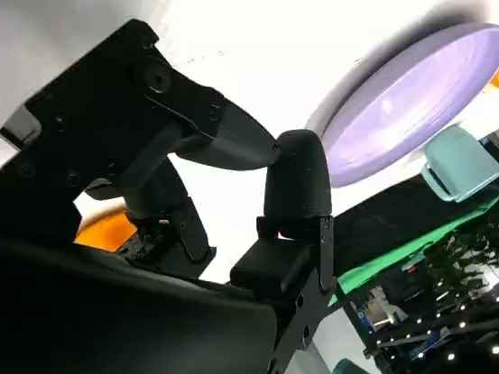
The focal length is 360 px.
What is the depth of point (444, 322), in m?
4.725
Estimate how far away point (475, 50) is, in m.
0.298
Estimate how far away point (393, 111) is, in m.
0.348
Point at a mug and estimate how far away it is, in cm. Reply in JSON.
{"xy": [457, 167], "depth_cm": 49.9}
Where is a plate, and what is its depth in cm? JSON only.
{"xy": [416, 89], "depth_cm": 32.8}
